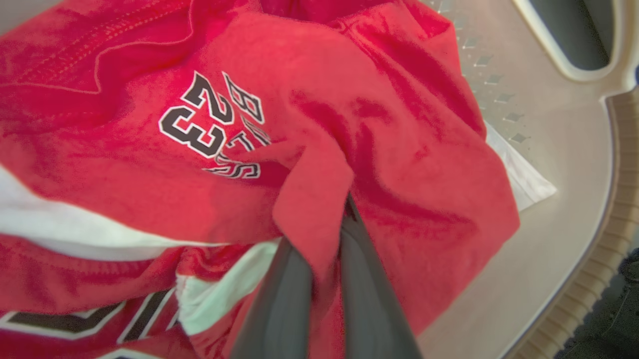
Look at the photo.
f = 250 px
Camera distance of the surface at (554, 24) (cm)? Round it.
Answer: about 26 centimeters
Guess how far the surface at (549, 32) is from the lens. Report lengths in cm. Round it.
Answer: about 26 centimeters
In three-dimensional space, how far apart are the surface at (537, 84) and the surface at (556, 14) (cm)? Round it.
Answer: about 8 centimeters
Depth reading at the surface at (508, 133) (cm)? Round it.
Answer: about 27 centimeters
